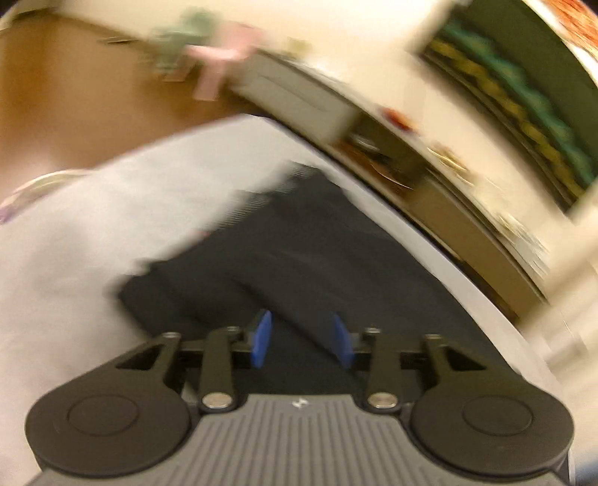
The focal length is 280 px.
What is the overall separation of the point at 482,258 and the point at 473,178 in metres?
0.480

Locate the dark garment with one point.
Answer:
(299, 254)

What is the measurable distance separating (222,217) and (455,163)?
1481mm

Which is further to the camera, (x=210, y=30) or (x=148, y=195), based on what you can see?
(x=210, y=30)

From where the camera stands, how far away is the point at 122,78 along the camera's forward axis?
128.9 centimetres

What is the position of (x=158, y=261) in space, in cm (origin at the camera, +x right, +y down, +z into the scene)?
(-10.5, 0.4, 19.2)

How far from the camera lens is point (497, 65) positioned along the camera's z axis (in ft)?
3.138

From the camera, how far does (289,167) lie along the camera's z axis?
0.364 metres

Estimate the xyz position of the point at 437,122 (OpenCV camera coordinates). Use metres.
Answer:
(0.833, -0.804, 1.406)

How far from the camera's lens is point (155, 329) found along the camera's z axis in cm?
16.4

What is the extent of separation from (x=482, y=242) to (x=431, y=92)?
3.033 ft

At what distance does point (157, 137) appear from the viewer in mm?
1112

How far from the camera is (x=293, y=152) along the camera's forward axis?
0.396m

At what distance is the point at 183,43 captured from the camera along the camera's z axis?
1.519m

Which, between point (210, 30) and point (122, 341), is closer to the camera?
point (122, 341)

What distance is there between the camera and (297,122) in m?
1.436

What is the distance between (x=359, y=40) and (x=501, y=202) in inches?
51.85

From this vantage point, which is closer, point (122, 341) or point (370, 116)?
point (122, 341)
